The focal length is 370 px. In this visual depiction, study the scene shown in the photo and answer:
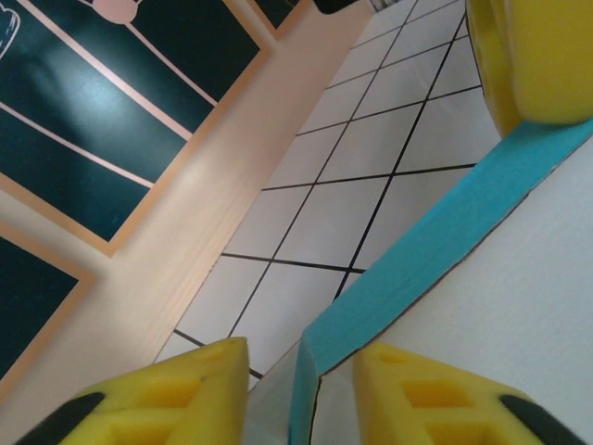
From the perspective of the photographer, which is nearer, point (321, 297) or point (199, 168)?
point (321, 297)

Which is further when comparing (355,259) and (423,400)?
(355,259)

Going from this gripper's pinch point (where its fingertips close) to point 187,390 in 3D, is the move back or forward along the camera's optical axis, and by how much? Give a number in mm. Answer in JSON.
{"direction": "back", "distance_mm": 23}

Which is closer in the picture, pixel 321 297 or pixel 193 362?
pixel 193 362

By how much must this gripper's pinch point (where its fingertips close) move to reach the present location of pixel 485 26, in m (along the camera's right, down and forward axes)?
(0.063, -0.100, 0.028)

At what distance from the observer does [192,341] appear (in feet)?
1.193

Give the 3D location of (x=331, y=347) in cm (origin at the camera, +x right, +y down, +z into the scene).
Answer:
(0.9, 3.2, 9.5)

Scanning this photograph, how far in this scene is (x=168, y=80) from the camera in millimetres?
397

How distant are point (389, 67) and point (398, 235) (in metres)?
0.285

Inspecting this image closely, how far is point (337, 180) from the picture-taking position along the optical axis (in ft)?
1.247

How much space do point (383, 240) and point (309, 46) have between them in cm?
37.1

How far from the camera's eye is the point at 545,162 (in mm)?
85

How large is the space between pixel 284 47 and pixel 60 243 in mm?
371

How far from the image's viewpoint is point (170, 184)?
1.307ft

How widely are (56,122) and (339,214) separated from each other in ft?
0.890

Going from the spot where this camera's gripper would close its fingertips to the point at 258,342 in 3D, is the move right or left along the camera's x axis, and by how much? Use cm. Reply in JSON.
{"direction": "left", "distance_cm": 3.1}

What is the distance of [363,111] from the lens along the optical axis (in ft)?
1.428

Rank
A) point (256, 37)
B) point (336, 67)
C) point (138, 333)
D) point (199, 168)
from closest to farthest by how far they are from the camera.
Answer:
point (138, 333), point (199, 168), point (256, 37), point (336, 67)

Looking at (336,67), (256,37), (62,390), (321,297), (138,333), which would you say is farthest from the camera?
(336,67)

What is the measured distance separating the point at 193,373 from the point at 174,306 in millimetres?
351

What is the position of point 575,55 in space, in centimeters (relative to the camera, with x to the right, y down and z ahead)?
(5.9, -3.6, 7.7)

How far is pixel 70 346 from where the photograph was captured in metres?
0.336

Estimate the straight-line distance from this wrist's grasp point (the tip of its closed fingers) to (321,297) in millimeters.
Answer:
198

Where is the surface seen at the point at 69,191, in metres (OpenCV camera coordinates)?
(-0.209, -0.031, 0.337)

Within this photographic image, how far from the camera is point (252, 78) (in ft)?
1.537

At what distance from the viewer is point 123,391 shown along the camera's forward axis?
66 mm

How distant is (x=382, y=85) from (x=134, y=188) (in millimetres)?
310
